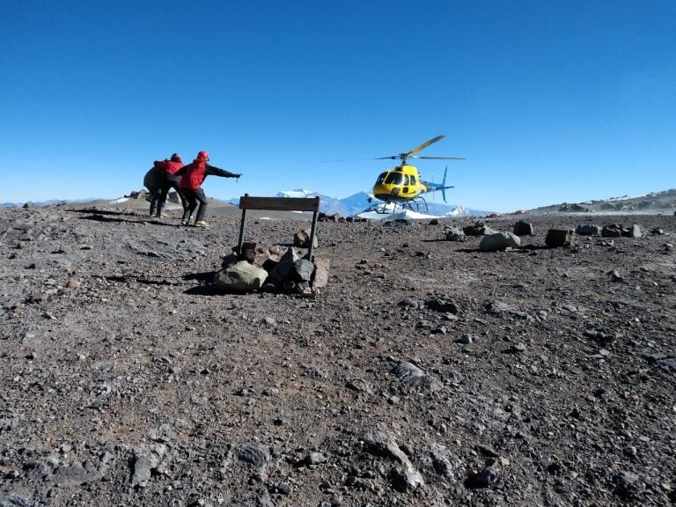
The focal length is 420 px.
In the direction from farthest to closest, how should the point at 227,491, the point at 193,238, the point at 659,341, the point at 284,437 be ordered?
the point at 193,238
the point at 659,341
the point at 284,437
the point at 227,491

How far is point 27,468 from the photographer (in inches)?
98.7

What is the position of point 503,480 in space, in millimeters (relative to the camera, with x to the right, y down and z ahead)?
(1082, 1478, 2756)

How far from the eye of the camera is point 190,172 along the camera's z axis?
11.9 m

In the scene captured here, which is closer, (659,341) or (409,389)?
(409,389)

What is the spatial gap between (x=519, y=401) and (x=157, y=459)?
2.89 meters

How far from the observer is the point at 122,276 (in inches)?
283

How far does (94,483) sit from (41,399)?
1181 millimetres

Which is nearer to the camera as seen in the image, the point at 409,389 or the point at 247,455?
the point at 247,455

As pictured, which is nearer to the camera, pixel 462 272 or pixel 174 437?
pixel 174 437

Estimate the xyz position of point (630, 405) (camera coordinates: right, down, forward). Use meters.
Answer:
(2.49, 1.29, 3.60)

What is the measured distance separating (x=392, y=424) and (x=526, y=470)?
96 centimetres

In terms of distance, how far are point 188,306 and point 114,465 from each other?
326cm

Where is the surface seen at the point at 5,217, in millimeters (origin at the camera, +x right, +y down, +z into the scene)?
(-8076, -866, 10273)

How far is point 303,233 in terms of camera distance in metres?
10.9

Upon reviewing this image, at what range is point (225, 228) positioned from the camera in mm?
13164

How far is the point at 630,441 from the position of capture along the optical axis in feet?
10.3

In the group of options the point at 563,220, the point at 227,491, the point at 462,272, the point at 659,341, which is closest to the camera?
the point at 227,491

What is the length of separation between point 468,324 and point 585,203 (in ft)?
108

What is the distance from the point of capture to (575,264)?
8328mm

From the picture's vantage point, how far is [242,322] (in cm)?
515

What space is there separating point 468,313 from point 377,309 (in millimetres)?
1215

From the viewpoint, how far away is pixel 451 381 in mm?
3932
